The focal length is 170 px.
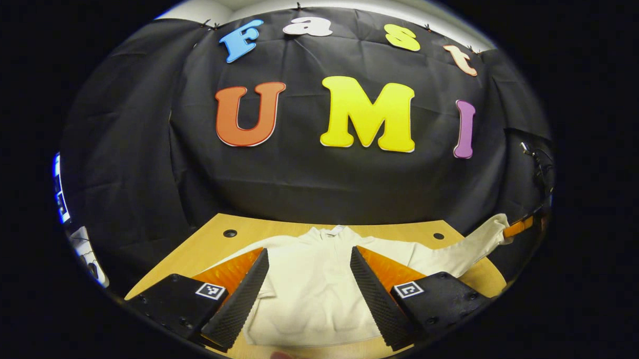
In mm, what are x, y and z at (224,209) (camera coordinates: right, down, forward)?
(-439, 159, 680)

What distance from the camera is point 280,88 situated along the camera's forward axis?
525 mm

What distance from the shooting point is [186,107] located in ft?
1.615

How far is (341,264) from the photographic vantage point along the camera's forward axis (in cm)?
38.1

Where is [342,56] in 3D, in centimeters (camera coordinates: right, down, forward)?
(9.4, -52.8, 47.0)

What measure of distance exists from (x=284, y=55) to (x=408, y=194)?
0.804 meters

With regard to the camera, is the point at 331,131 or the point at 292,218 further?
the point at 292,218

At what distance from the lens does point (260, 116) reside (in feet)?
1.813

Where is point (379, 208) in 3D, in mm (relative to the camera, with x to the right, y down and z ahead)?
(238, 127, 624)

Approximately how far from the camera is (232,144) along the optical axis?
1.898 feet

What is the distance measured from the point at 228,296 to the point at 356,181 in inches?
22.21

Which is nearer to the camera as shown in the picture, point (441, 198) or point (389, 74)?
point (389, 74)

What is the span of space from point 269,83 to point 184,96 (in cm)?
40.9

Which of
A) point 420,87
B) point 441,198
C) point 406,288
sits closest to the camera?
point 406,288

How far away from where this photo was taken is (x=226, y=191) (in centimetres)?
63.8

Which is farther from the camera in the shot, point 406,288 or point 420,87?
point 420,87

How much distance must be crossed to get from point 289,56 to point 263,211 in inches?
29.17

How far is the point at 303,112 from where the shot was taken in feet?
1.764

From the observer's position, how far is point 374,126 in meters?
0.524

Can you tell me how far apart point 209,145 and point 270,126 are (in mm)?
285

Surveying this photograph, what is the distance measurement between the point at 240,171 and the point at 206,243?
337 millimetres

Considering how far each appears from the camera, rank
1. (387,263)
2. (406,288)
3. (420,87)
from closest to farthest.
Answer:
(406,288) < (387,263) < (420,87)

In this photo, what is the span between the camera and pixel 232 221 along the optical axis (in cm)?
59.4
